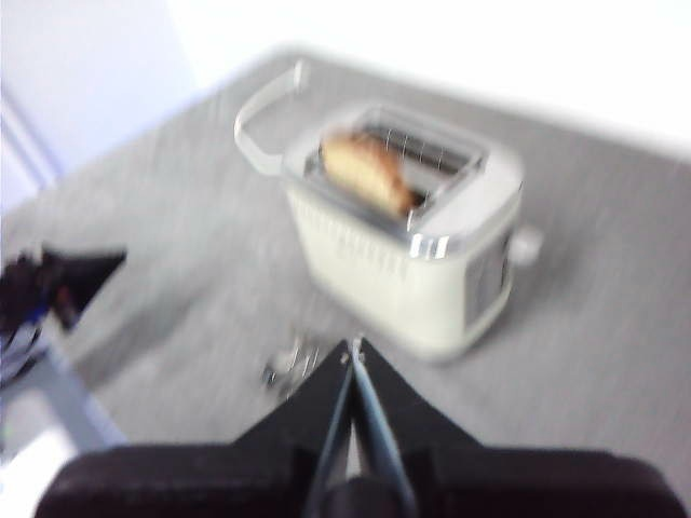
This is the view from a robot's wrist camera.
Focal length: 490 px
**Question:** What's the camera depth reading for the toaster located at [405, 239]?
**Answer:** 43.4 cm

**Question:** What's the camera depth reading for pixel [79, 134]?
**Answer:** 139.4 cm

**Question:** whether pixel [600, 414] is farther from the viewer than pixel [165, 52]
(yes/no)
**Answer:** No

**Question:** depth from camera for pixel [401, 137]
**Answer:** 53.7 cm

